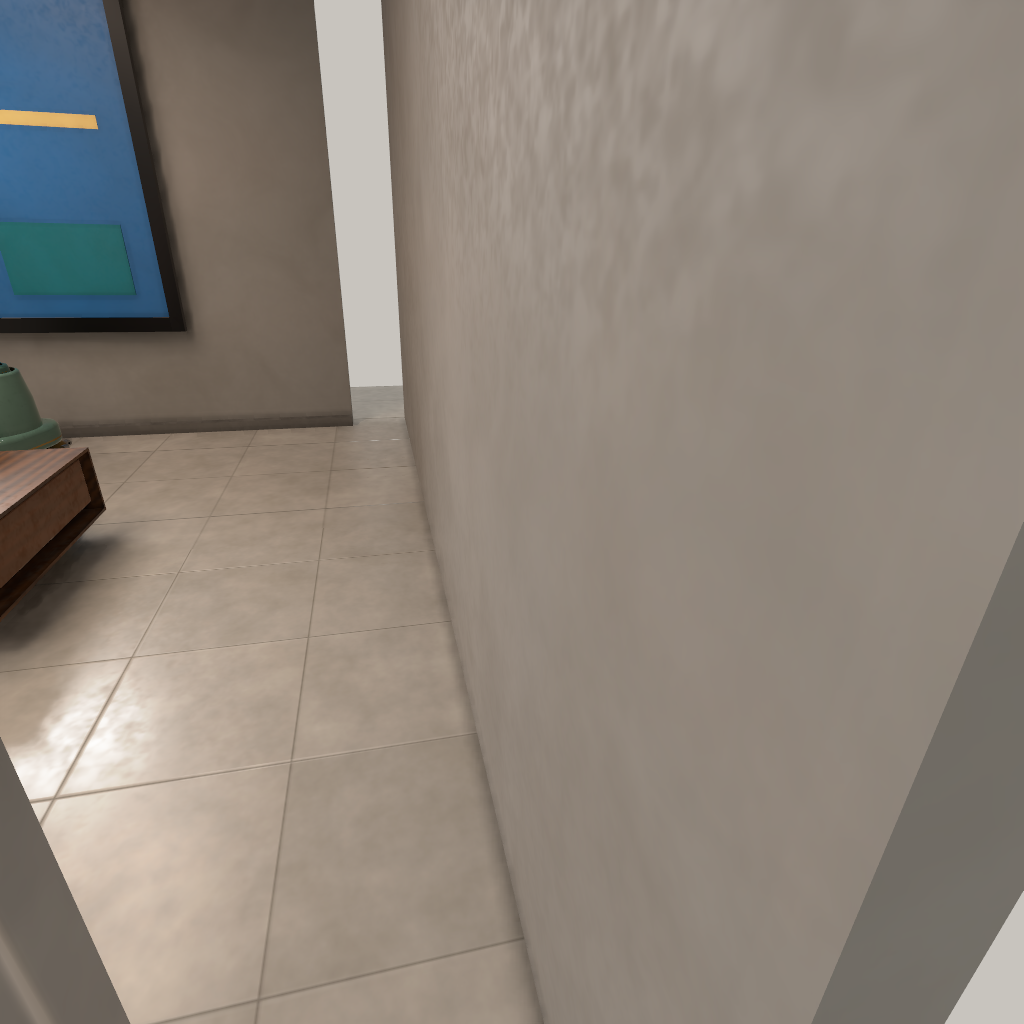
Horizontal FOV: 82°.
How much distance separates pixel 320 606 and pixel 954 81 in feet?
6.699

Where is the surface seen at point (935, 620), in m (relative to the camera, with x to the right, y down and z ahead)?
(0.152, 0.039, 0.212)

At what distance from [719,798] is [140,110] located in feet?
13.181

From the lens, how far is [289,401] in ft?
12.637

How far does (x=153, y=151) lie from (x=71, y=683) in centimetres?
293.4

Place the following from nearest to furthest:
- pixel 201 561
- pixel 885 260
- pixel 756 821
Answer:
1. pixel 885 260
2. pixel 756 821
3. pixel 201 561

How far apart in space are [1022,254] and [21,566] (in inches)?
95.55

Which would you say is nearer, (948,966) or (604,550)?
(948,966)

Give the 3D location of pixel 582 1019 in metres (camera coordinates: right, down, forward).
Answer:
(0.086, 0.619, 0.721)

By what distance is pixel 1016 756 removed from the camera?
235 millimetres

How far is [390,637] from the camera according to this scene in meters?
1.866

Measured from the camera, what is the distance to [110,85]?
116.94 inches

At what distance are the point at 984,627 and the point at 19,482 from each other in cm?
256.1

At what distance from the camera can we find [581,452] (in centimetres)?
57.0

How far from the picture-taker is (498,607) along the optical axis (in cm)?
107.5

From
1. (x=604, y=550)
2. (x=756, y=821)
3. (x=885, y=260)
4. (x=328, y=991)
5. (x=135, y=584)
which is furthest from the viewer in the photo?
(x=135, y=584)

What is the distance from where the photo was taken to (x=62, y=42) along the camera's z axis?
9.406 feet

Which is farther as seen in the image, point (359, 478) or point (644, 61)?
point (359, 478)

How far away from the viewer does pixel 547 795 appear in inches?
31.98

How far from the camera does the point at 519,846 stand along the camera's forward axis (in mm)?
1049

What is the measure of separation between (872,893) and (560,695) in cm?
46.7

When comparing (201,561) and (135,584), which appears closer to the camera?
(135,584)

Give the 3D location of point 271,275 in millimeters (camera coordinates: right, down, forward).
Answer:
(-1436, -1413, 3533)
